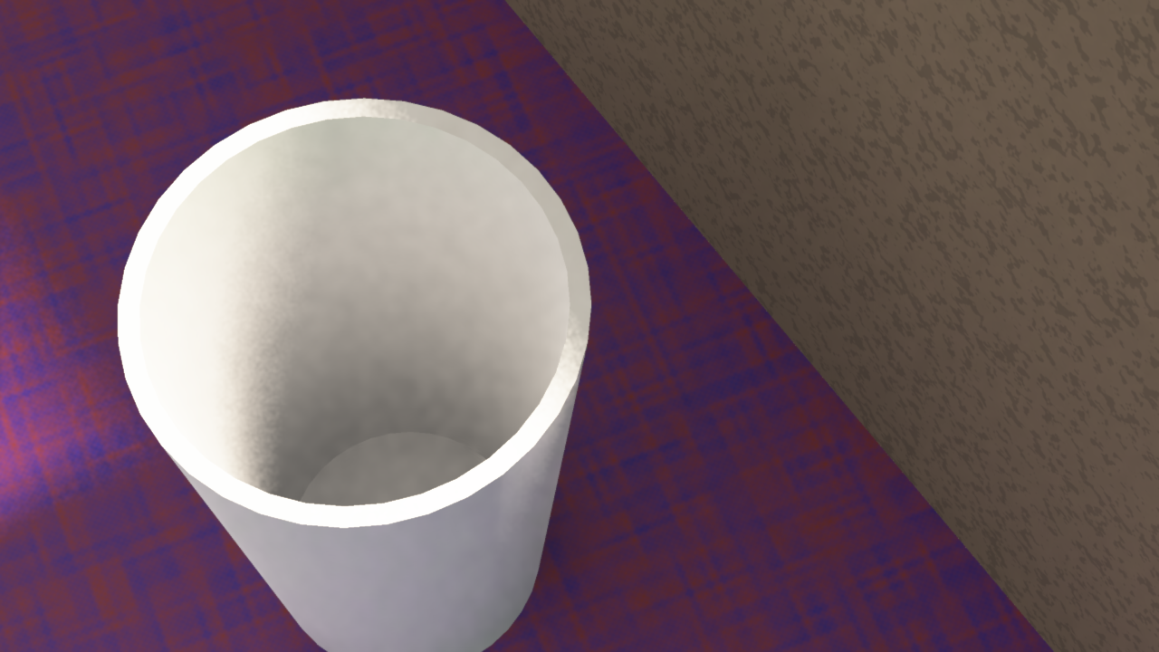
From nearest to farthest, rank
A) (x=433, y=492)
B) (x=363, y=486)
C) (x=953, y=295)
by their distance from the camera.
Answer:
1. (x=433, y=492)
2. (x=953, y=295)
3. (x=363, y=486)

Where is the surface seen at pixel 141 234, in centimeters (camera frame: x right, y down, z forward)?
(-6.2, -1.3, 36.6)

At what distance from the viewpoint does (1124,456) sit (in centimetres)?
36.8

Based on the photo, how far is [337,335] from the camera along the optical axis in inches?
16.67

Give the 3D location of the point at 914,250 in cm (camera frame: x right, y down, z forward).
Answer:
(5.1, -1.1, 39.1)

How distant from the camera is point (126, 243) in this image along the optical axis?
47.7 centimetres

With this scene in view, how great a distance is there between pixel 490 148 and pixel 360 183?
0.088ft

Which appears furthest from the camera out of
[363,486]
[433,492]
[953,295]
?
[363,486]

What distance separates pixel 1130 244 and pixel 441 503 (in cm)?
9.7

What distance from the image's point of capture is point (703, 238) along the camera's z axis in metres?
0.476

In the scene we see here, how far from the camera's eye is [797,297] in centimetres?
45.0

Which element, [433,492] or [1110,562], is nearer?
[433,492]

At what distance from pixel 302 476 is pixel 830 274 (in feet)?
0.322

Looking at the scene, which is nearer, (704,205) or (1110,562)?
(1110,562)

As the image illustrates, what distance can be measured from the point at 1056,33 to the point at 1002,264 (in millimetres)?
60

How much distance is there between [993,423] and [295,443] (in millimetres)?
119

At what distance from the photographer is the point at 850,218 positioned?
1.335ft

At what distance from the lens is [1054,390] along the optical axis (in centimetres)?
37.6

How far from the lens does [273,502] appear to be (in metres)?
0.349

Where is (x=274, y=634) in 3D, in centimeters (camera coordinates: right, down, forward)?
(-5.3, 5.3, 44.5)

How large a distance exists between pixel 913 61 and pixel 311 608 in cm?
13.0

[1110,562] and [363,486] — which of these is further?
[363,486]

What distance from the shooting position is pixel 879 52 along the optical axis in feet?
1.184
